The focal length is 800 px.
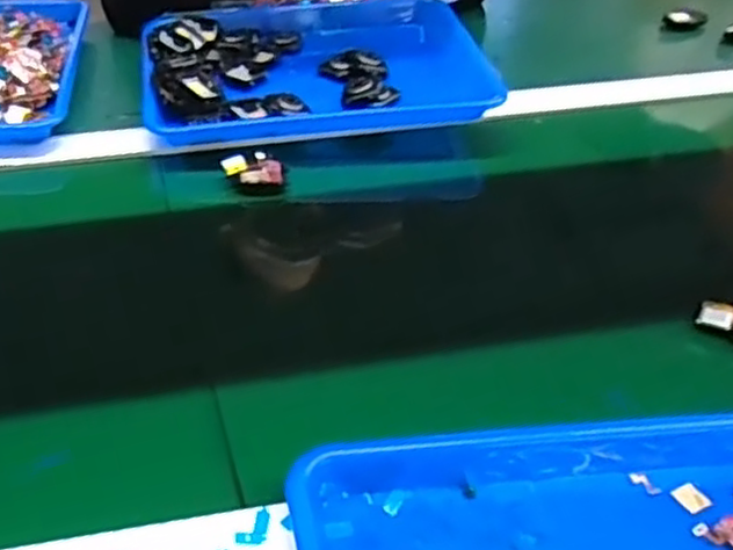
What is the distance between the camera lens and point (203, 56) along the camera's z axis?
2.663ft

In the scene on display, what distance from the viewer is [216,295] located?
1187 millimetres

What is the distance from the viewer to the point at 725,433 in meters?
0.519

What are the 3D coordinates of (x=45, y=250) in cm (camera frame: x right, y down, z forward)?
(-44.5, -3.6, 105.9)

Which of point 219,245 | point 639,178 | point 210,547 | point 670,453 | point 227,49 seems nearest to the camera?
point 210,547

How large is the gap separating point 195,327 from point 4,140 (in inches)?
21.00

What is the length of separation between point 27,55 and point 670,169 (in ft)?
3.270

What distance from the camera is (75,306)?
109.8cm

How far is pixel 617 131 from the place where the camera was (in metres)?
1.359

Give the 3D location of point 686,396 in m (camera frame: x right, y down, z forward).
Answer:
(0.221, 0.087, 0.613)

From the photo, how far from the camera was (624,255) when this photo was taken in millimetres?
1431

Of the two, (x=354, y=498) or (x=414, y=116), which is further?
(x=414, y=116)

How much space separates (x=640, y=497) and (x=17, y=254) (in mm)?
863

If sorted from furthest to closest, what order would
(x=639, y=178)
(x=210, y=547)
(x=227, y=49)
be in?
(x=639, y=178) > (x=227, y=49) > (x=210, y=547)

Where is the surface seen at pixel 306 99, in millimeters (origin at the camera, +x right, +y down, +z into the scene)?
(-59, -164, 761)

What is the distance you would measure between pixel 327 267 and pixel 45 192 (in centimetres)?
52.9

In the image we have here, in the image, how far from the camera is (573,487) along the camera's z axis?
1.552 feet

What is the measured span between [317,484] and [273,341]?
798 millimetres

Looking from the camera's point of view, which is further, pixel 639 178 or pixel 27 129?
pixel 639 178

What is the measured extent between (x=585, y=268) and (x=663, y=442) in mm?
966

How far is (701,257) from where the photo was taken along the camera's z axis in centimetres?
139.1

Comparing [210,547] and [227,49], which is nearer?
[210,547]

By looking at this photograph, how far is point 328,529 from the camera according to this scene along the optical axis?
42.3 cm
